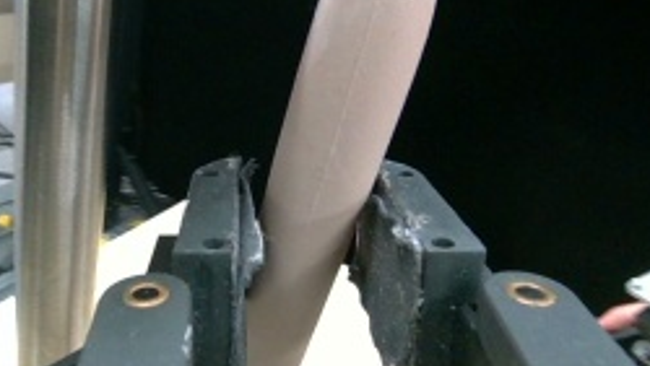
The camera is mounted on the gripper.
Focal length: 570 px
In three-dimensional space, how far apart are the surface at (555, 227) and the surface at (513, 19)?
Around 42.1 cm, point to point.
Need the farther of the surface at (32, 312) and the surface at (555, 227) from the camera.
My answer is the surface at (555, 227).
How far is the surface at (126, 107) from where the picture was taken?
Roughly 150.1 cm from the viewpoint.
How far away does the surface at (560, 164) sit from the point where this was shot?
Close to 115.0 cm.
